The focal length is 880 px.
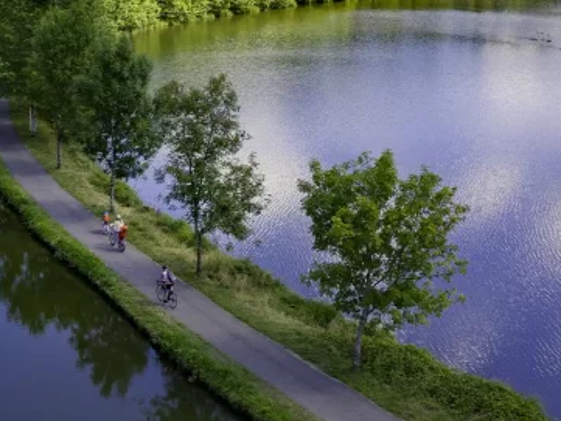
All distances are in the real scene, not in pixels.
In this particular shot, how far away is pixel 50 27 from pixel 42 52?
44.6 inches

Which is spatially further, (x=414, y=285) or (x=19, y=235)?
(x=19, y=235)

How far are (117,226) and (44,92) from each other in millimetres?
11292

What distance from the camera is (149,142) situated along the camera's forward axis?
30877 millimetres

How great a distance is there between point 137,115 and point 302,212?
725 cm

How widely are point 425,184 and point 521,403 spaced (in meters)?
5.32

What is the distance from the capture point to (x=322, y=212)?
71.0 ft

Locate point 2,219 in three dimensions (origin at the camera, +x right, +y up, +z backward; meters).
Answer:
(-10.21, -0.35, -31.83)

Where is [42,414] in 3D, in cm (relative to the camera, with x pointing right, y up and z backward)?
(-545, -467, -2006)

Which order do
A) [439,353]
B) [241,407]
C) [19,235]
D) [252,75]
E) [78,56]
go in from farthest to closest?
1. [252,75]
2. [78,56]
3. [19,235]
4. [439,353]
5. [241,407]

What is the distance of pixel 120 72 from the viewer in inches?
1198

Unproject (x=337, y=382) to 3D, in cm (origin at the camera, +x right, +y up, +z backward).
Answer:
(132, -397, -2046)

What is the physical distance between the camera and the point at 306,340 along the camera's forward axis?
22.5 m

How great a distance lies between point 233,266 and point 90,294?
14.5ft

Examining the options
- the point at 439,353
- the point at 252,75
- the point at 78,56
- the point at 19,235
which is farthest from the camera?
the point at 252,75

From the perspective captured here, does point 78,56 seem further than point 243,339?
Yes

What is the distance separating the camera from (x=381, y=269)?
21116mm

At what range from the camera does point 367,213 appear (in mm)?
20449

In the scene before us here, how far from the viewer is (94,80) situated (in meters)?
30.7

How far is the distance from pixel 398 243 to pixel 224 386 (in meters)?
5.23

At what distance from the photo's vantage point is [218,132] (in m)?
26.4

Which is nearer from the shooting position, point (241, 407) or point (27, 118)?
point (241, 407)

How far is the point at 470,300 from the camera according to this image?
26.8m
